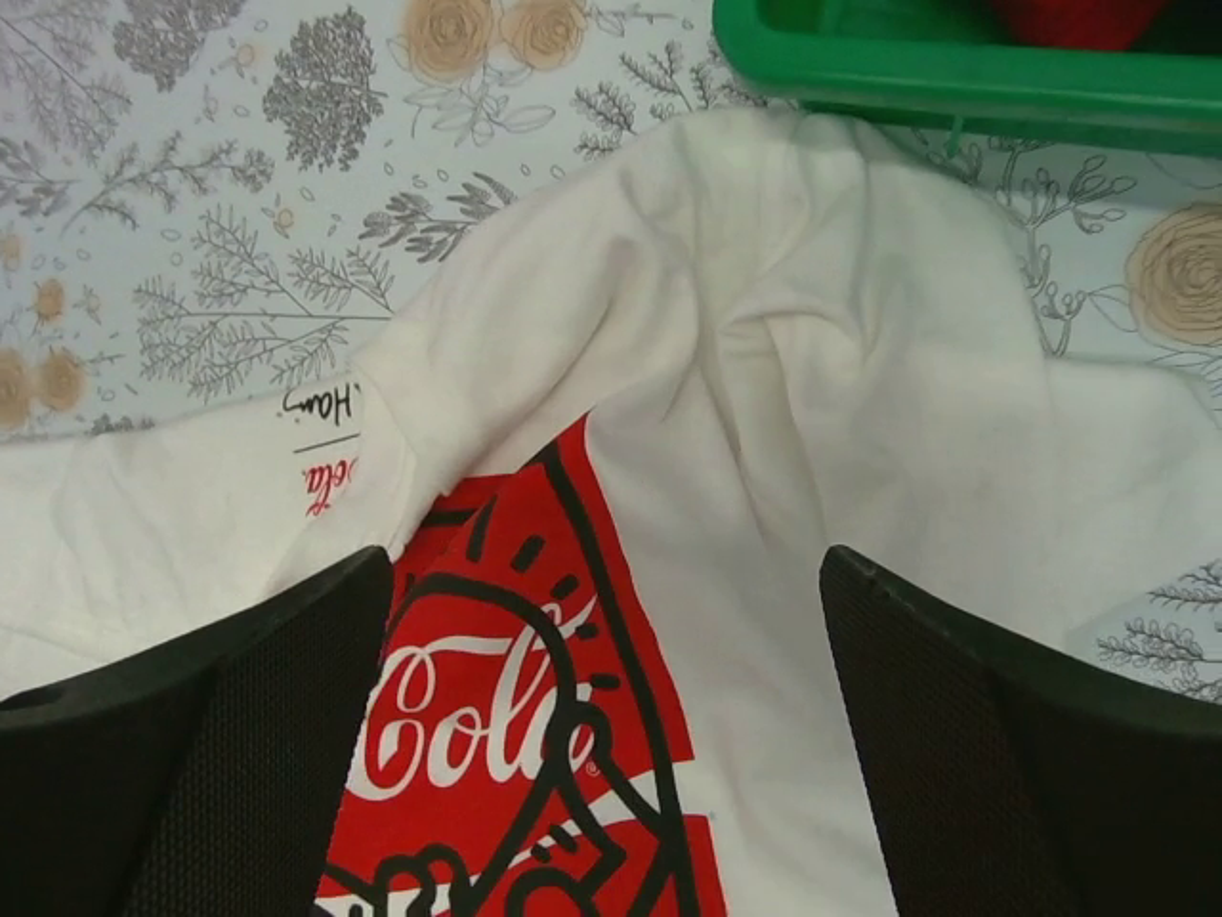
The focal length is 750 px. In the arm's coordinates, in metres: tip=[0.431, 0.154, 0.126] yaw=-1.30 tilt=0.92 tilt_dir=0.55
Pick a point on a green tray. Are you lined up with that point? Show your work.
Green tray: pixel (898, 62)
Spot straight below the gripper: (719, 522)
Gap right in the image ≈ 0.055 m
Gap up in the image ≈ 0.111 m
Image right, in the arm's axes = (cos(yaw), sin(yaw)) = (cos(-1.30), sin(-1.30)) = (0.267, -0.964)
Image up, in the arm's axes = (-sin(yaw), cos(yaw)) = (0.964, 0.267)
Move = gap right × image right + gap up × image up = 0.055 × (0.267, -0.964) + 0.111 × (0.964, 0.267) = (0.122, -0.023) m
New position = tip + move = (0.431, 0.154) + (0.122, -0.023) = (0.553, 0.131) m
Length of the move = √(0.122² + (-0.023)²) = 0.124 m
Lined up (within 0.02 m)? 0.124 ≥ 0.02, so no
